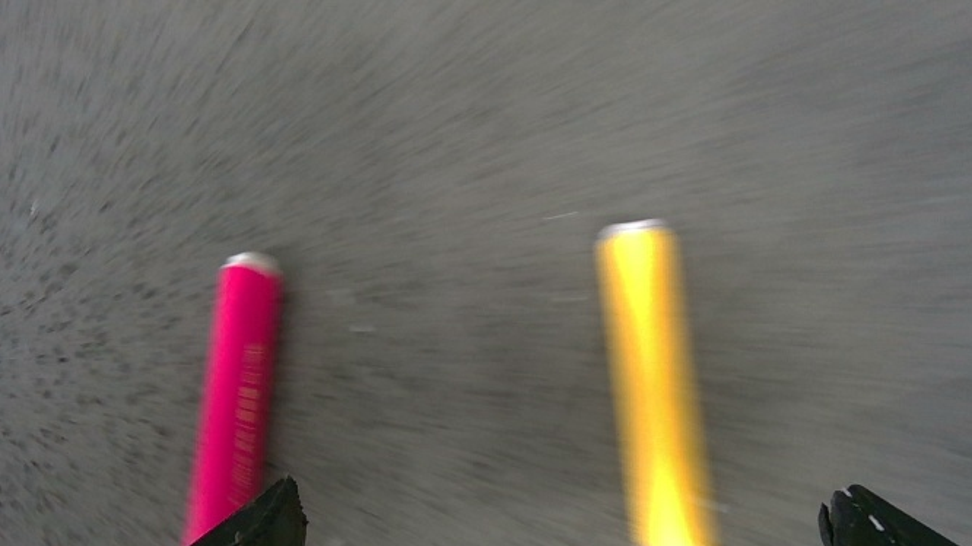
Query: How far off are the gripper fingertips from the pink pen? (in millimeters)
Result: 117 mm.
